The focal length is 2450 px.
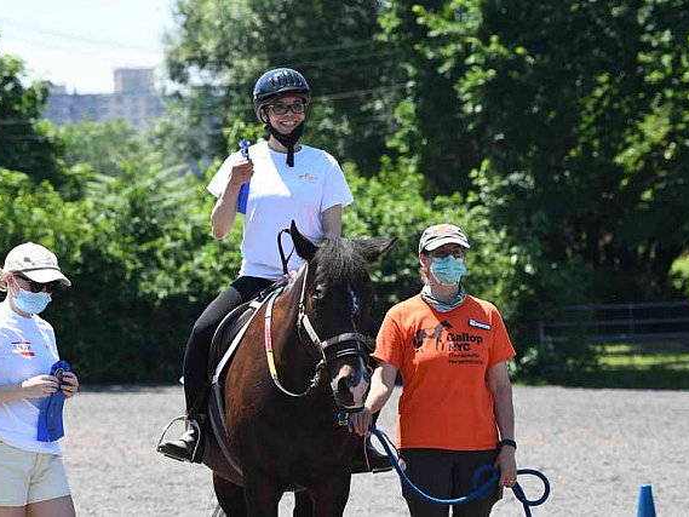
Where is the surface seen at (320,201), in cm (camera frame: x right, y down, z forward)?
(-13, -30, 1291)

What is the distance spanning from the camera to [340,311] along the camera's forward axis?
10.6 m

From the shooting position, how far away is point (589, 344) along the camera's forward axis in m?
43.4

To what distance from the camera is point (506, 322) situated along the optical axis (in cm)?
4245

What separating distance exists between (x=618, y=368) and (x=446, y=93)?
6.77 metres

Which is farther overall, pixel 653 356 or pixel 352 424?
pixel 653 356

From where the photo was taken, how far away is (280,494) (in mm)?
11835

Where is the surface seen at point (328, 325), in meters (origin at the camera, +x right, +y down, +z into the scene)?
(-0.07, 0.29, 10.66)

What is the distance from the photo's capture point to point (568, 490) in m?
20.4

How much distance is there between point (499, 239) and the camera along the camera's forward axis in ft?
140

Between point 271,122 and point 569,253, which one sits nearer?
point 271,122

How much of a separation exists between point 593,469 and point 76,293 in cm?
2179

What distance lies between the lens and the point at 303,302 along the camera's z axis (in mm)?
11155

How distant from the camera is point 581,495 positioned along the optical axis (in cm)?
1995

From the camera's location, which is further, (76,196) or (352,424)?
(76,196)

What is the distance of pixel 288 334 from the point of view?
37.7 feet

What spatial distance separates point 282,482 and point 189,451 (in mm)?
1474

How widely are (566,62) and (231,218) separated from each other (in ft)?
102

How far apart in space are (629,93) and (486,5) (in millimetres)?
3374

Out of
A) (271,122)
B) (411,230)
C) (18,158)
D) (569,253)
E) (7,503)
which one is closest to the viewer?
(7,503)

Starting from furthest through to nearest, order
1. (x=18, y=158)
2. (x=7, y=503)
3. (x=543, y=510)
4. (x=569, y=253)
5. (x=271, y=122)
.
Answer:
1. (x=18, y=158)
2. (x=569, y=253)
3. (x=543, y=510)
4. (x=271, y=122)
5. (x=7, y=503)

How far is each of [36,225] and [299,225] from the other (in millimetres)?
30974

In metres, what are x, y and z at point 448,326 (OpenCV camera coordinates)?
(0.47, 0.30, 11.04)
